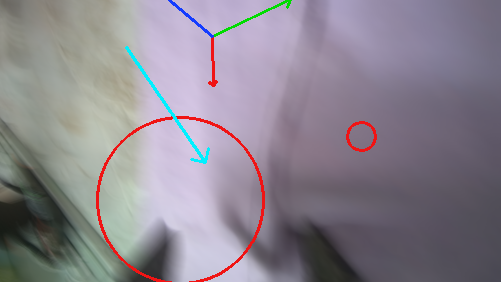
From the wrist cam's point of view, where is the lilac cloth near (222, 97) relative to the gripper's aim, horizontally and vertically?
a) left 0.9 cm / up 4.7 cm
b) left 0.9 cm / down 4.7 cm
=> a
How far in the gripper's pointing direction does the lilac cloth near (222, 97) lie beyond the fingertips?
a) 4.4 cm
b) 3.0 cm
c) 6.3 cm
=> a
